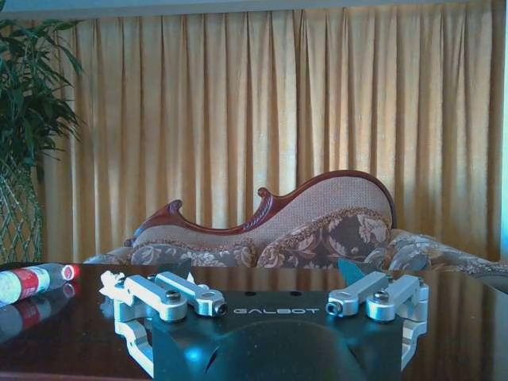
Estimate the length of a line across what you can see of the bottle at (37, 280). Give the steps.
Physical size ≈ 5.2 cm
Edge pixels: (35, 266), (40, 292)
Size in the image = √((40 − 35)² + (292 − 266)²) = 26 px
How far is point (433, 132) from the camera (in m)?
2.398
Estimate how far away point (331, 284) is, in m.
0.662
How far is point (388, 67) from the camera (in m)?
2.418
